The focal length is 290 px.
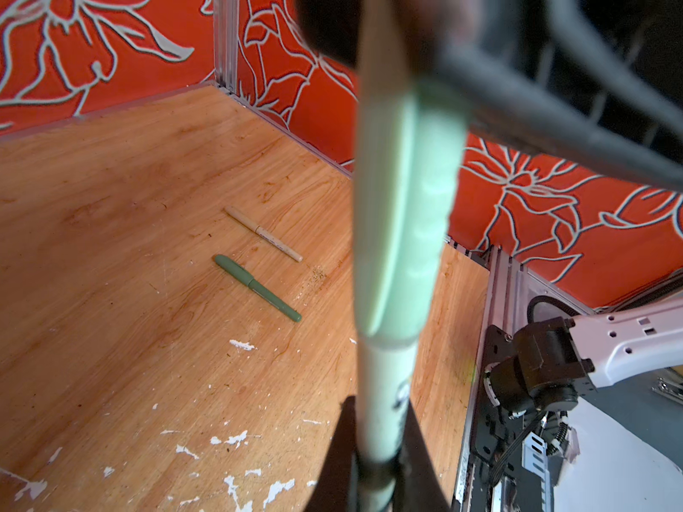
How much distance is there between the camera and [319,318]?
0.41m

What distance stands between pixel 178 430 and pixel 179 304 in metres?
0.13

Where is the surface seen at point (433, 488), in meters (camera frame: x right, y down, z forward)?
(0.020, 0.046, 0.060)

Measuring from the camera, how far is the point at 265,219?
47.8 cm

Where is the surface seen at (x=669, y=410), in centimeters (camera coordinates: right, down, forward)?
(61.3, 27.1, 48.4)

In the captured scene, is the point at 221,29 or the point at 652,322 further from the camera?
the point at 221,29

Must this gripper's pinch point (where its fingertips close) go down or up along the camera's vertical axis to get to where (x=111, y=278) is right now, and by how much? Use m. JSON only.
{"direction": "up", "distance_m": 0.024}

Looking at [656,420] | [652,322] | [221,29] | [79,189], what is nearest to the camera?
[652,322]

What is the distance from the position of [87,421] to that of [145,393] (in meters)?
0.04

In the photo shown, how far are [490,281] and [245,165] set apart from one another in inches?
20.08

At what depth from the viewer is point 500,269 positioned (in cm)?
57.9

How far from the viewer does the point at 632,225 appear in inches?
18.36

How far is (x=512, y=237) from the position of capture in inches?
23.27

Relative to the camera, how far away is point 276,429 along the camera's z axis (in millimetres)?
319

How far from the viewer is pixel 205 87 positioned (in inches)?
25.72

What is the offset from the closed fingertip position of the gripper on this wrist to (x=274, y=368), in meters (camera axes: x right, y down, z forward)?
(-0.086, 0.075, 0.258)

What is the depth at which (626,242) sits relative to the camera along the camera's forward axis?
0.48 m

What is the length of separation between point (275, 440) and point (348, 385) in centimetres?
9.6

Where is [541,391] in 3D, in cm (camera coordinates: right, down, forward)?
(23.4, 14.8, 31.7)

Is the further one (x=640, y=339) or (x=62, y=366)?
(x=62, y=366)

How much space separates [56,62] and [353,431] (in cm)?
63.6

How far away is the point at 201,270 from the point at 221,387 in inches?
5.66

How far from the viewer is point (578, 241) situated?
0.53 metres

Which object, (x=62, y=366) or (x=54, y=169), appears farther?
(x=54, y=169)

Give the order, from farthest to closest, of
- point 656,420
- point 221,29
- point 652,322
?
point 221,29
point 656,420
point 652,322

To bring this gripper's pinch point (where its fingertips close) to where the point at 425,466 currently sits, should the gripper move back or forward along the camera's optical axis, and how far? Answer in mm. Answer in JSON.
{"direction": "back", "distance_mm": 30}

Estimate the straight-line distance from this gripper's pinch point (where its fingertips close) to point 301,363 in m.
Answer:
0.28
